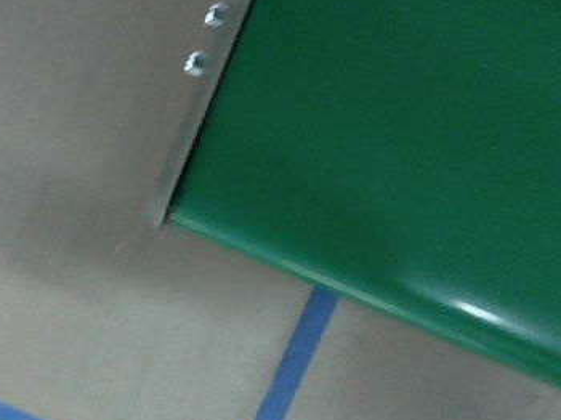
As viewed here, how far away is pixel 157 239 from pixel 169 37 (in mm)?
73

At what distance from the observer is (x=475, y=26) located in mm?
199

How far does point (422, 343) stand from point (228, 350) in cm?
7.2

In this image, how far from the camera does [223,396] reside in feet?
0.901

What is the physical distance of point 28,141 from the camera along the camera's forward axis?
266mm

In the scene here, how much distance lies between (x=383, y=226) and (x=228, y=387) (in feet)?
0.350

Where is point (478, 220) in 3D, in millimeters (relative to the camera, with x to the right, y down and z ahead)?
(52, 3, 203)

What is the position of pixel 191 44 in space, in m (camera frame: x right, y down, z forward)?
(-0.032, -0.059, 0.267)

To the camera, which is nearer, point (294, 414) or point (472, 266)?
point (472, 266)

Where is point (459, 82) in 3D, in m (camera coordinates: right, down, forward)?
(0.046, -0.033, 0.200)

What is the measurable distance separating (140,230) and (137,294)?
24 mm

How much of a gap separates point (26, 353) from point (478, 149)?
0.176 meters

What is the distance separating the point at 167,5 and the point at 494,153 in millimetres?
129

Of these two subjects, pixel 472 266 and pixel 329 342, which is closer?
pixel 472 266

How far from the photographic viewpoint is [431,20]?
198 millimetres

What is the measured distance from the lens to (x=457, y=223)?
0.203 m

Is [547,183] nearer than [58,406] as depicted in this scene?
Yes

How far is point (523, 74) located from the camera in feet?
0.659

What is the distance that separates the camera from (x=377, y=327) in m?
0.276

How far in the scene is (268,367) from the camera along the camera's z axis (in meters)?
0.275

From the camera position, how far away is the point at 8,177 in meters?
0.266
